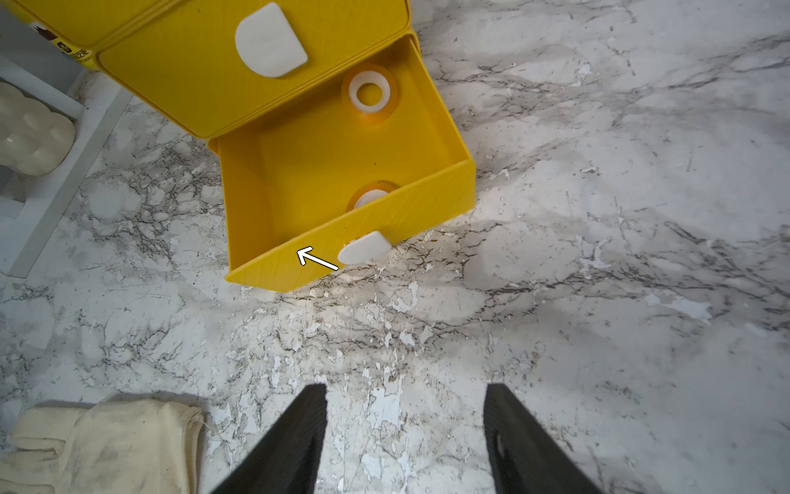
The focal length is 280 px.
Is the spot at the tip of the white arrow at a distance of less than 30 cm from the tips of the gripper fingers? yes
